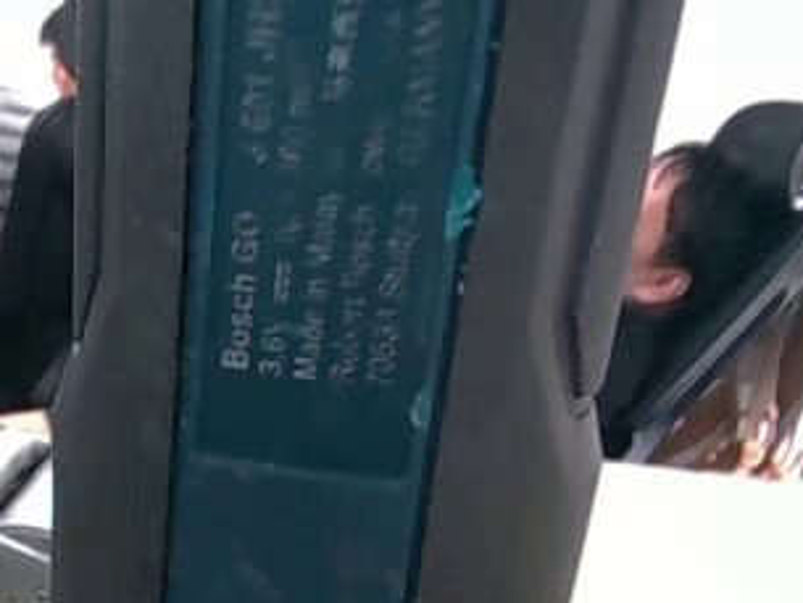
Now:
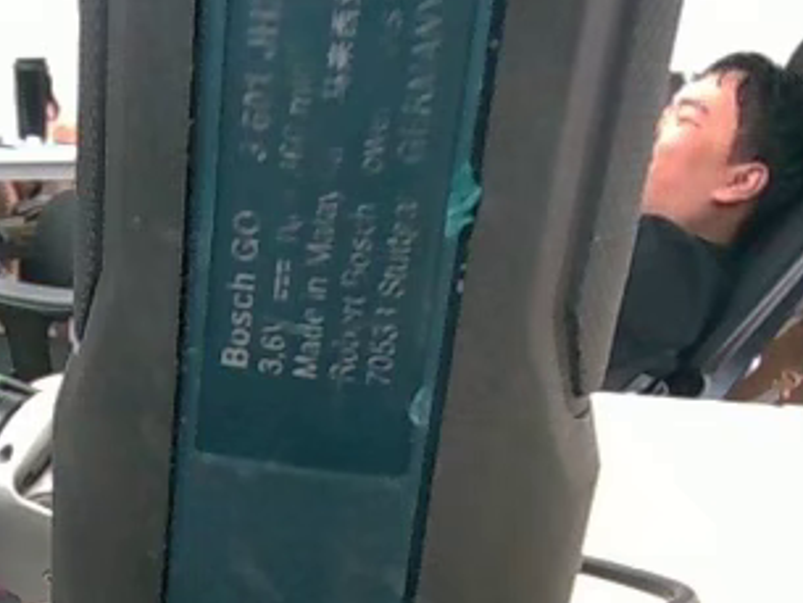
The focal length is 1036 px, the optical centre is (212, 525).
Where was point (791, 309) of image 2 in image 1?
[715, 376]
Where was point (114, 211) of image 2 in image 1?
on the gripper
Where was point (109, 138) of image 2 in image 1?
on the gripper
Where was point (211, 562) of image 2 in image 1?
moved
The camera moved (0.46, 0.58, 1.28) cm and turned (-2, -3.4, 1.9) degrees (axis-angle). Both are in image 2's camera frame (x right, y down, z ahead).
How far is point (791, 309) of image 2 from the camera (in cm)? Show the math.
Same point in image 1: (715, 376)
Lens distortion: small
Without the rotation = (715, 376) rotated by (2, 3.4, -1.9) degrees = (791, 315)
Parallax in y = 315 - 309 = 6 px, too small to triangulate
Depth ≈ 112.9 cm
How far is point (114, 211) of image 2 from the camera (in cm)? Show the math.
Same point in image 1: it moves with the camera, so can't triangulate
Depth ≈ 6.3 cm
